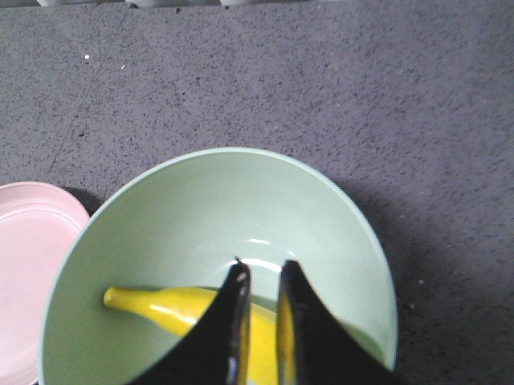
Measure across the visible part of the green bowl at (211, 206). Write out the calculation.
Real size ≈ 18.5 cm
Opposite edges: (60, 273), (382, 253)
Size in the image = √((382 - 60)² + (273 - 253)²) = 323 px
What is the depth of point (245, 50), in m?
0.427
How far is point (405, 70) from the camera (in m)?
0.372
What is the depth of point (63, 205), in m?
0.363
